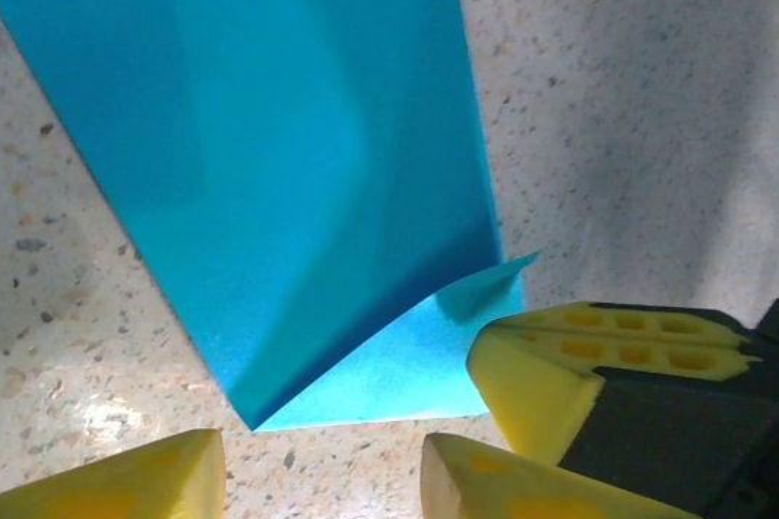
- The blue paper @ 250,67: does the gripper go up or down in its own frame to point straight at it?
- up
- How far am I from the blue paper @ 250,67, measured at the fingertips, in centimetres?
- 7.5 cm
